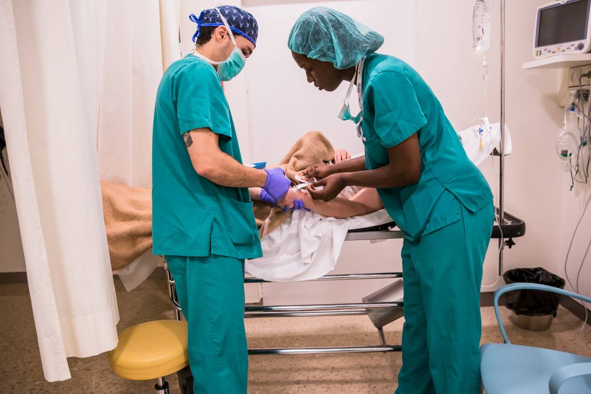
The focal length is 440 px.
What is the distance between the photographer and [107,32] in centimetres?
194

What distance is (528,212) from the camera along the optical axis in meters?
2.49

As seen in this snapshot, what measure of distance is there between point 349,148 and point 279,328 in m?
1.10

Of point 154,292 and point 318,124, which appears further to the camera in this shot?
point 154,292

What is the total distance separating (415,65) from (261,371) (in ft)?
5.72

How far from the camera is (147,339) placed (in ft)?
4.76

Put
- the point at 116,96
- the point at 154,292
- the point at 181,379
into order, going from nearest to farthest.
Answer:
the point at 181,379, the point at 116,96, the point at 154,292

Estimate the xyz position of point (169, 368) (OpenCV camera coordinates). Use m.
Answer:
(-0.39, 0.53, 1.36)

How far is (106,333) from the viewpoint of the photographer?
1.27 meters

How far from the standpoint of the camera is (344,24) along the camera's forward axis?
131 centimetres

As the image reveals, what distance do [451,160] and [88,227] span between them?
107 centimetres

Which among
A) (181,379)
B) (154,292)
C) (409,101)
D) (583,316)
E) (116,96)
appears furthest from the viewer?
(154,292)

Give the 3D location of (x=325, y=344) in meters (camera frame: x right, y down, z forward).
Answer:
(0.16, 0.78, 2.30)

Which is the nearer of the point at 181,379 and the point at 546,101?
the point at 181,379

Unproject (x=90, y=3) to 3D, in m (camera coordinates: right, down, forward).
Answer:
(-0.69, -0.65, 1.47)

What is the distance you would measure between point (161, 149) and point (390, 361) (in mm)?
1486

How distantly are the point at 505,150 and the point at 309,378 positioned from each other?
4.28 feet

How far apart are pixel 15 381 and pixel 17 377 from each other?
0.04 meters

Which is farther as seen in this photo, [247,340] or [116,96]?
[247,340]

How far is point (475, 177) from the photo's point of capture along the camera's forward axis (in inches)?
53.6

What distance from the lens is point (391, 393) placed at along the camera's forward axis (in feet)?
6.14

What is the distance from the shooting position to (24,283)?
326 cm

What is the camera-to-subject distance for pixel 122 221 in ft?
5.50
